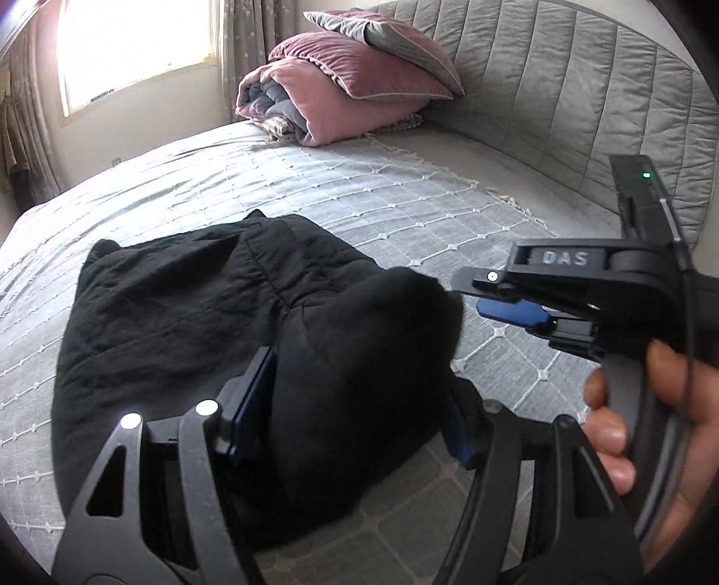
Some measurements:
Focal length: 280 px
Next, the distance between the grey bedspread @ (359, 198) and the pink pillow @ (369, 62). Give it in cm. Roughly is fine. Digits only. 48
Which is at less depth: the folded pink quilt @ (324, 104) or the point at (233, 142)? folded pink quilt @ (324, 104)
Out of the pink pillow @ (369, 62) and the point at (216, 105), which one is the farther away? point at (216, 105)
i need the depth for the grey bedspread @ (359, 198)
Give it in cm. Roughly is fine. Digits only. 47
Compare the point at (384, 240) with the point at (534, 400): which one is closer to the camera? point at (534, 400)
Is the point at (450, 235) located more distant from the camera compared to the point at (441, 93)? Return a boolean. false
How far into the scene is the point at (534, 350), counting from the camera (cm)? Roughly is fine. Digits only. 23
